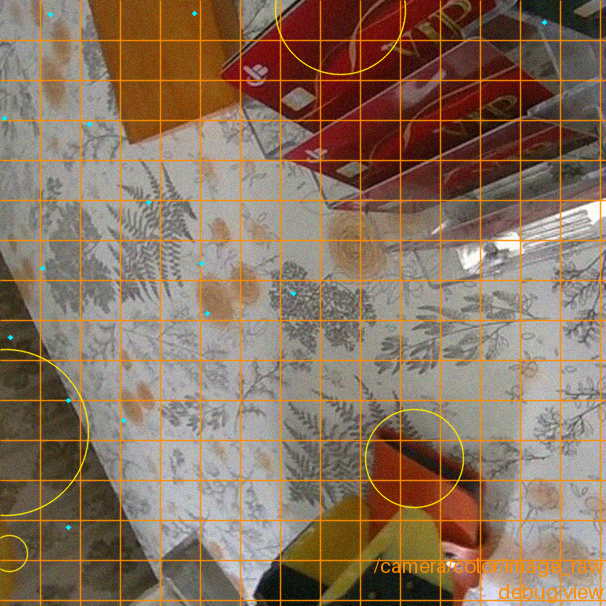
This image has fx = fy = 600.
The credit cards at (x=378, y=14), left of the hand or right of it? Right.
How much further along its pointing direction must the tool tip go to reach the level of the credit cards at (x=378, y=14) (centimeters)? 12.1 centimeters.
